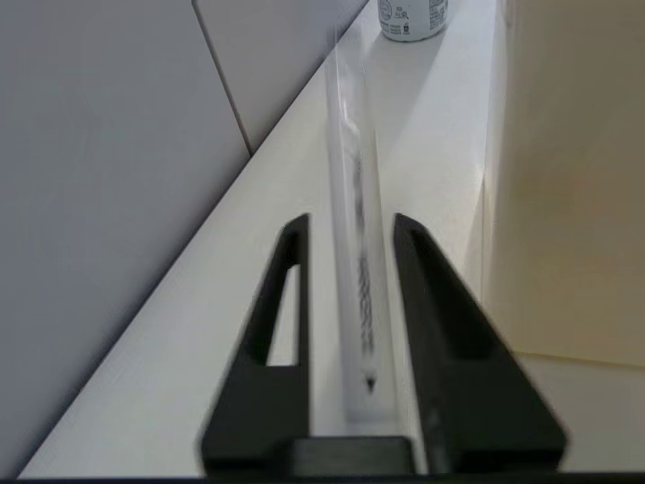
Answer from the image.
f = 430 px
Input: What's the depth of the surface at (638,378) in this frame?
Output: 5.7 in.
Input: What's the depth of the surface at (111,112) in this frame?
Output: 7.2 in.
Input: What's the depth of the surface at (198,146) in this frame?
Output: 9.3 in.
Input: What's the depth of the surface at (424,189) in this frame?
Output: 8.8 in.
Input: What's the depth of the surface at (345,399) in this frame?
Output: 6.9 in.
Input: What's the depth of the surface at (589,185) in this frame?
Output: 3.7 in.
